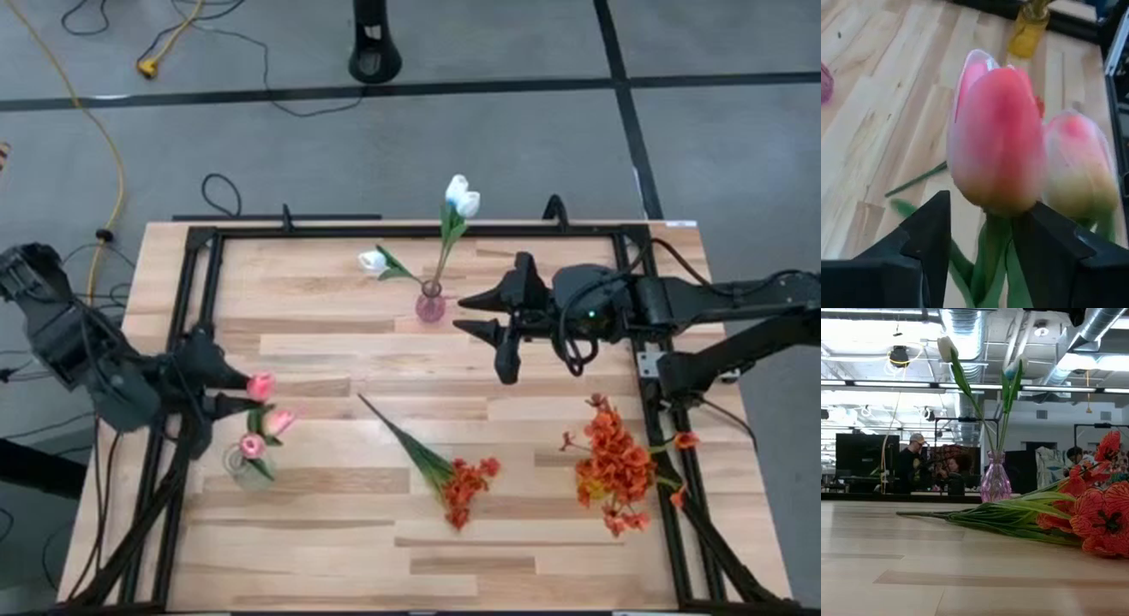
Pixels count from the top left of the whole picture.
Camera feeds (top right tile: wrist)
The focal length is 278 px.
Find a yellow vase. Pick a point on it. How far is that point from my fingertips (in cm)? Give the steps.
Where the fingertips would meet: pixel (981, 205), depth ≈ 11.0 cm
Yellow vase: pixel (1029, 31), depth ≈ 57.4 cm
Ahead = object depth - fingertip depth = 57.4 - 11.0 = 46.4 cm
Right of the fingertips ≈ 14.3 cm
Down from the fingertips ≈ -27.9 cm
Straight-line distance = √(ahead² + right² + down²) = √(46.4² + 14.3² + (-27.9)²) = 56.0 cm
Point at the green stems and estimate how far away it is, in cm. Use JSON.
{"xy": [991, 251], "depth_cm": 10.9}
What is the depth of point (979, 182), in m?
0.09
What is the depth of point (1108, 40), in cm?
67.6
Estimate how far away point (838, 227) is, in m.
0.36
